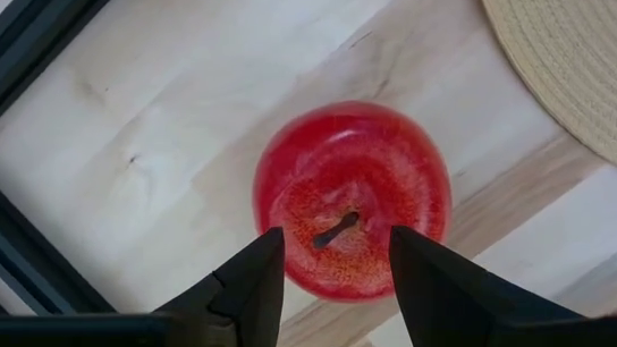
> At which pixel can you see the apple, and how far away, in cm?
(351,187), 13 centimeters
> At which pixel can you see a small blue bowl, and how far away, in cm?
Not visible
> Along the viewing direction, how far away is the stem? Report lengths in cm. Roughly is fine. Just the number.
13
